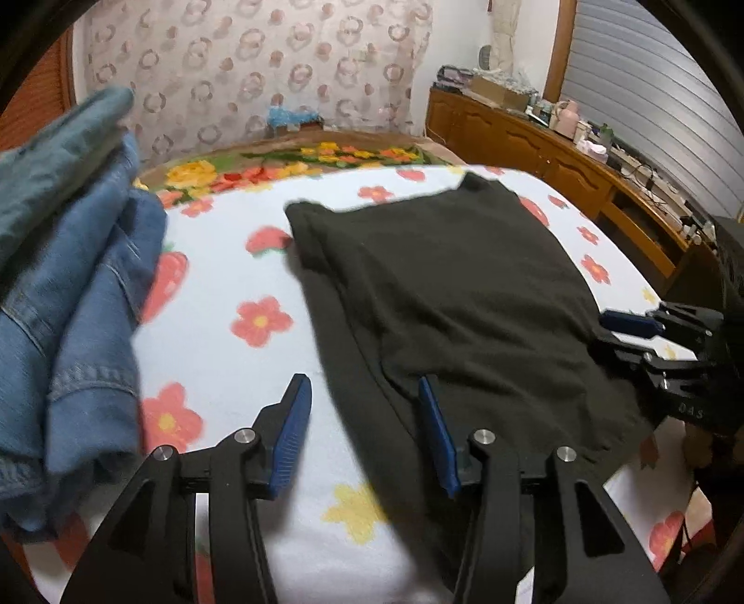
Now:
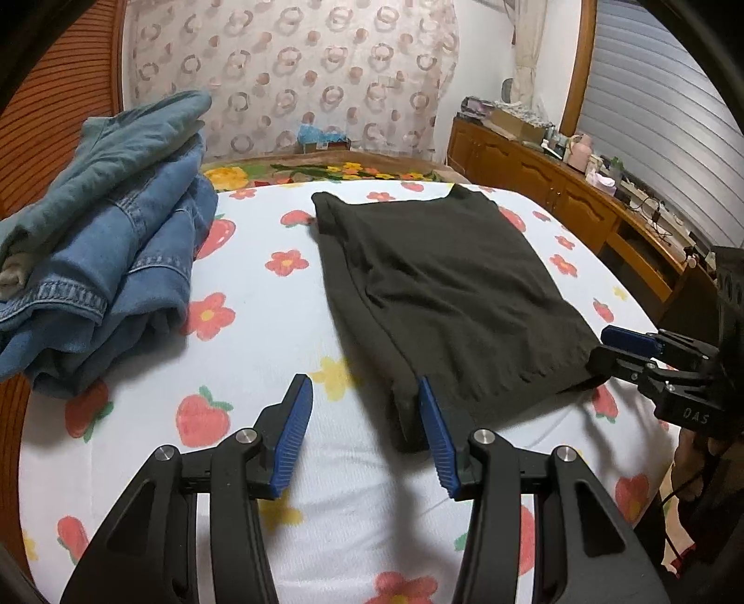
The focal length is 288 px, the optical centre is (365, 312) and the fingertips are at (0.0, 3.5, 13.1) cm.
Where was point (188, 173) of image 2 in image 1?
[105, 209]
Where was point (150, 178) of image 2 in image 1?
[47, 241]
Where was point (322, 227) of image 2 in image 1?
[306, 258]
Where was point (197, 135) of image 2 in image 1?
[120, 148]
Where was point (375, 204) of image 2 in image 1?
[372, 208]
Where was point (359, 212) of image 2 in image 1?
[353, 225]
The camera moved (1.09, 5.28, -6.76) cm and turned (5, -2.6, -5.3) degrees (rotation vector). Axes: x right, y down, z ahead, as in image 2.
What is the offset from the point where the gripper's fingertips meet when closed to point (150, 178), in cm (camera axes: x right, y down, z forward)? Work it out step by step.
In image 1: (47, 241)
Lens distortion: too large to triangulate
Estimated depth: about 13.8 cm
Right of the camera: about -14.5 cm
Down from the camera: about -9.1 cm
Offset = (right, down, depth) - fingertips = (-14.5, -9.1, 13.8) - (0.0, 3.5, 13.1) = (-14.5, -12.6, 0.7) cm
Between the fingers? no
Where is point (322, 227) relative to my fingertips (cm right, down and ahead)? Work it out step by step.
In image 1: (306, 258)
Lens distortion: small
With the camera's turn undone = (306, 258) rotated by (-5, 2.6, 5.3) degrees = (324, 279)
Shift in y = 279 - 227 = 52 px
Pixels from centre = 279 - 312 = -33 px
Depth = (focal length * move down - pixels from centre * move ahead) / shift = (288 * 5.28 - (-33) * (-6.76)) / 52 = (1520.64 - 223.08) / 52 = 1297.56 / 52 = 25.0 cm
Right of the camera: about -3.8 cm
Down from the camera: about -7.6 cm
Offset = (right, down, depth) - fingertips = (-3.8, -7.6, 25.0) - (0.0, 3.5, 13.1) = (-3.8, -11.1, 11.9) cm
Between the fingers? no
